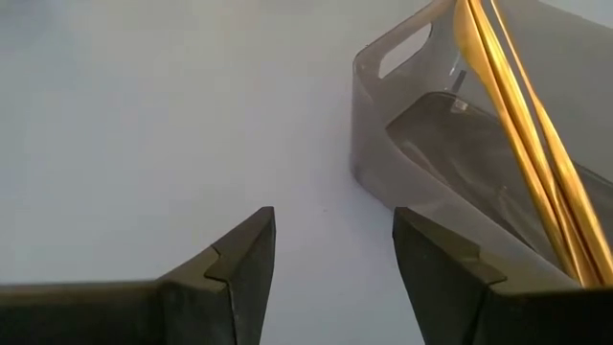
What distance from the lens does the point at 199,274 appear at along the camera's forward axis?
0.204ft

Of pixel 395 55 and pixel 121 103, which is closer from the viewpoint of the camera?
pixel 395 55

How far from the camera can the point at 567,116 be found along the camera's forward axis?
0.698 feet

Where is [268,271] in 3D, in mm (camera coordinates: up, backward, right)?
(-29, -91, -11)

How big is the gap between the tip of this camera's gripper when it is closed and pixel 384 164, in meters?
0.070

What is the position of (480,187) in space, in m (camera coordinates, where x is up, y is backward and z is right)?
(-0.009, -0.206, 0.116)

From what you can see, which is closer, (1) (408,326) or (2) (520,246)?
(2) (520,246)

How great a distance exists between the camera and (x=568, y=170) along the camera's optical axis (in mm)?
163

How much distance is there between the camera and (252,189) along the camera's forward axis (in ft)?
0.689

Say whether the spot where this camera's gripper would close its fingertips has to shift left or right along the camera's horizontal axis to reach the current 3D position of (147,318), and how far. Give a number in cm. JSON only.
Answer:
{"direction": "left", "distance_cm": 2.9}

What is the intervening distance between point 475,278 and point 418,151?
0.556ft

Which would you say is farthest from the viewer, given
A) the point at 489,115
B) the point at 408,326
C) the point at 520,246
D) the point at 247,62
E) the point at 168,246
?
the point at 247,62

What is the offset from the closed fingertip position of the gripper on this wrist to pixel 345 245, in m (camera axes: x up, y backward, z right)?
(-0.025, -0.077, 0.013)

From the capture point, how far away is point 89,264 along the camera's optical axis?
0.604ft

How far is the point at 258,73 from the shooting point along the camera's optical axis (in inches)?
10.81

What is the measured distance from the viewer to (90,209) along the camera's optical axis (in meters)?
0.204

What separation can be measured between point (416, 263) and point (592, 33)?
0.189 meters

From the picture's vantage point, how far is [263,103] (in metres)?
0.254

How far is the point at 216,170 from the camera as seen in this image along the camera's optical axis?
0.219 metres

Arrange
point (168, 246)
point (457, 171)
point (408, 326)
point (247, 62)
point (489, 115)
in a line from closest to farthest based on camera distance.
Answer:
point (408, 326)
point (168, 246)
point (457, 171)
point (489, 115)
point (247, 62)

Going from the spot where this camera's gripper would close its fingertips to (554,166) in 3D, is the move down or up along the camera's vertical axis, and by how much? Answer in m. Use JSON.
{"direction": "up", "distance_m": 0.022}

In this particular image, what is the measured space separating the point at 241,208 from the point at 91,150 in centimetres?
13.0

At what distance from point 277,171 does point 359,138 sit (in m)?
0.067

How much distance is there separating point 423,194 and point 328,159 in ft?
0.266

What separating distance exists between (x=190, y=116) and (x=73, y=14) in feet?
0.735

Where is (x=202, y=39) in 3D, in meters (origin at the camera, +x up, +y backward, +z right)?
(0.131, -0.305, -0.102)

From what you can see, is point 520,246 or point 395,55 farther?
point 395,55
